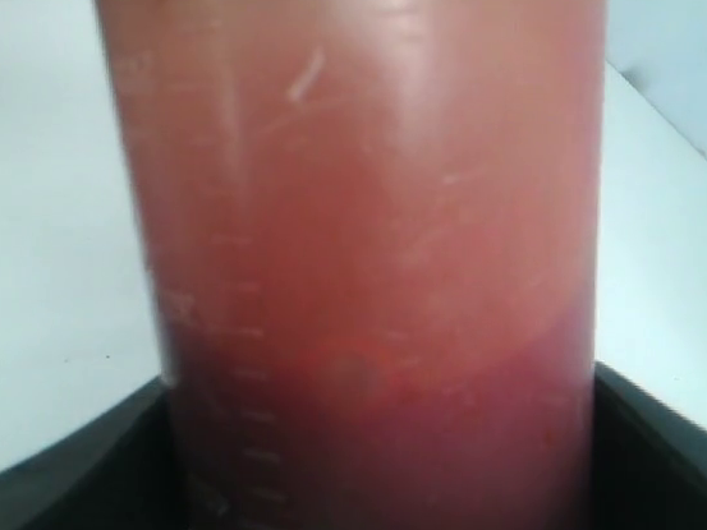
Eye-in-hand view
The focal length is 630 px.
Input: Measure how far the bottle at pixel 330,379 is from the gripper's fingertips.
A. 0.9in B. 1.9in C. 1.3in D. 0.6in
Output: B
